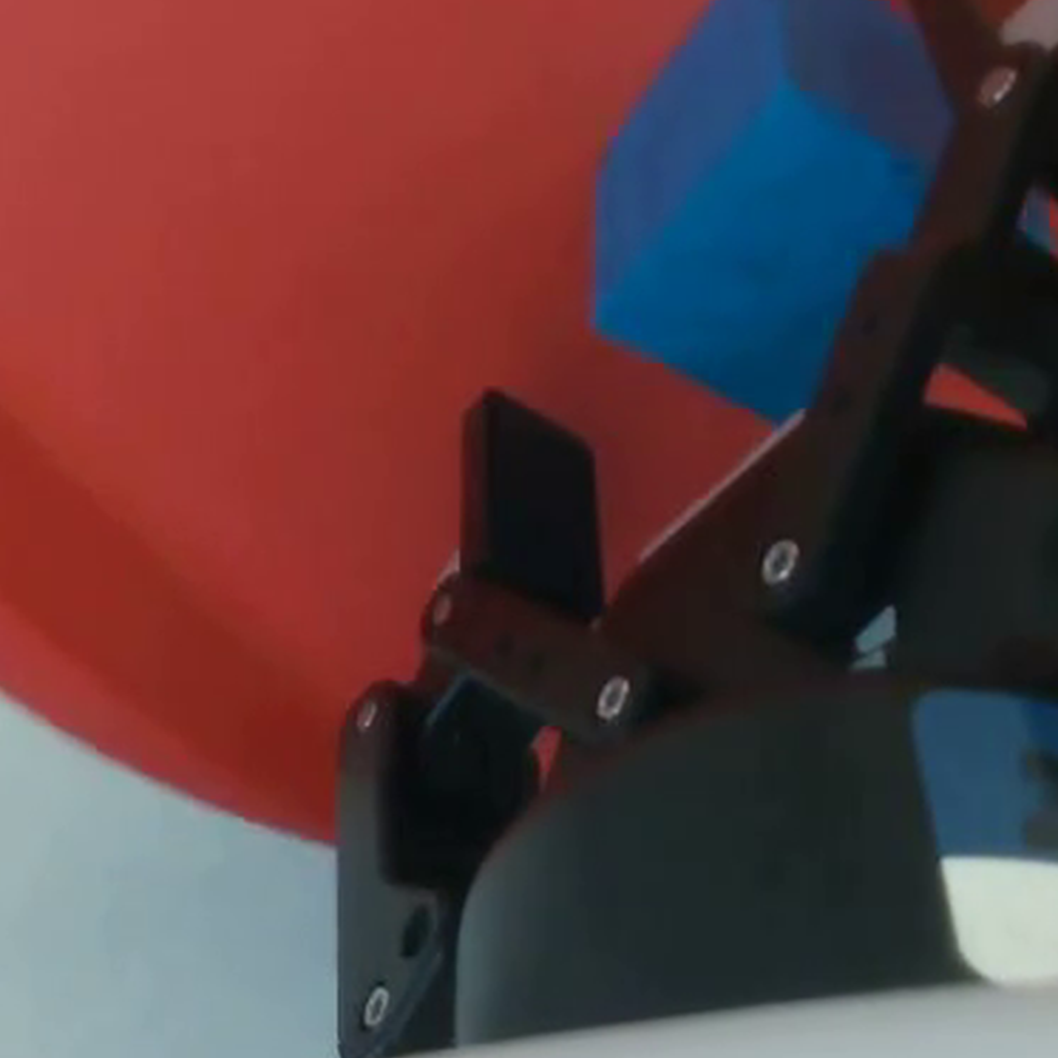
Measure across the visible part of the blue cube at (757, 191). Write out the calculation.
True size ≈ 6.0 cm
Edges: (656, 358), (872, 1)
Size in the image = √((872 − 656)² + (358 − 1)²) = 417 px
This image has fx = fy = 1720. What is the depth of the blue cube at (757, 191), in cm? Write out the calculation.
Distance from the camera = focal length × true size / size in the image = 1720 × 6.0 / 417 = 24.7 cm
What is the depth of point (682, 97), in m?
0.257
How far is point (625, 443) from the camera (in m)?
0.339
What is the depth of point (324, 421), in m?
0.341
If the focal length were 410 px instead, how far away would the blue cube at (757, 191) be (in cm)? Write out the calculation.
Distance from the camera = focal length × true size / size in the image = 410 × 6.0 / 417 = 5.9 cm
